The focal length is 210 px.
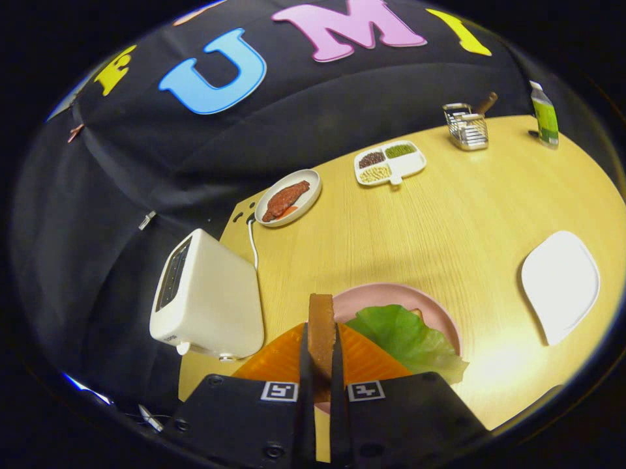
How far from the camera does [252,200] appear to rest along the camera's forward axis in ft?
2.355

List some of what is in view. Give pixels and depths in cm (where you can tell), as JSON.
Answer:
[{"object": "empty white tray", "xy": [559, 283]}, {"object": "white toaster", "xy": [207, 299], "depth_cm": 24.2}, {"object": "small wire basket", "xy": [467, 125]}, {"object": "green bottle", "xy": [545, 116]}, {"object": "pink plate", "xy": [422, 303], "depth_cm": 21.6}, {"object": "green leaf", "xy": [406, 339]}]

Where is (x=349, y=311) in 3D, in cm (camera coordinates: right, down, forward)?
(4.6, 11.5, 25.9)

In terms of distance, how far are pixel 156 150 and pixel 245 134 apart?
386 mm

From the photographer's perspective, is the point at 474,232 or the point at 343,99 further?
the point at 343,99

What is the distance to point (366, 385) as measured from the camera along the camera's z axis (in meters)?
0.062

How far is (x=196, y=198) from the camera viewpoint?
2.602 ft

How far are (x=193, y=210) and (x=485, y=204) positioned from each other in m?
0.991

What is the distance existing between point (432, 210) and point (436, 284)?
14.9 cm

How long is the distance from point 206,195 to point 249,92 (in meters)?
0.500

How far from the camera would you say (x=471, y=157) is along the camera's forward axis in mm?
326

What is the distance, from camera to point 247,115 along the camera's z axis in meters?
0.514

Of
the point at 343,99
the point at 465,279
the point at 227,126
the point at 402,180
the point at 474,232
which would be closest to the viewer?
the point at 465,279

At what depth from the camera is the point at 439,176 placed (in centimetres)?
34.6

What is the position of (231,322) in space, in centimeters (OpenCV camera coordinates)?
(-11.4, 13.7, 25.8)

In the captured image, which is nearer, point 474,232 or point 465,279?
point 465,279

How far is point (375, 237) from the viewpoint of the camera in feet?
1.114

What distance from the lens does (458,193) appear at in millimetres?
300
